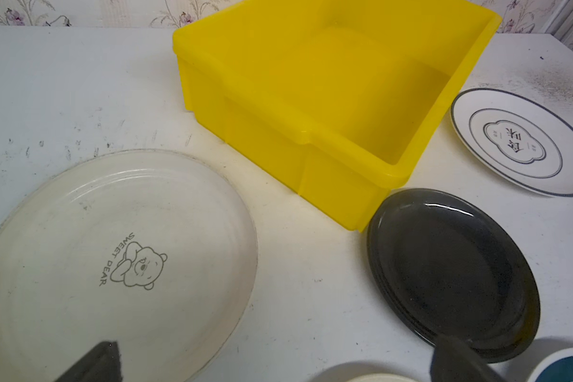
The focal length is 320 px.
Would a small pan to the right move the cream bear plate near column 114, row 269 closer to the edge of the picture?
yes
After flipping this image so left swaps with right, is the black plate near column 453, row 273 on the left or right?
left
